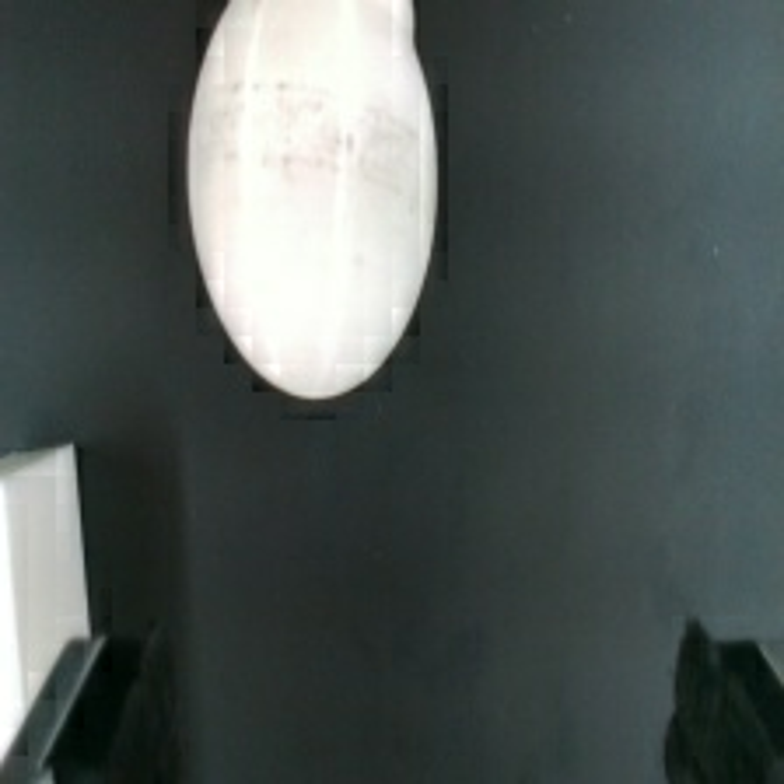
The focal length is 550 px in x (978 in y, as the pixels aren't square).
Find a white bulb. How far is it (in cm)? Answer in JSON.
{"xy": [313, 145], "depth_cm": 11.1}
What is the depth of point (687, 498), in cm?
17.0
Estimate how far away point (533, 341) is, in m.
0.170
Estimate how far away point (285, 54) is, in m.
0.113
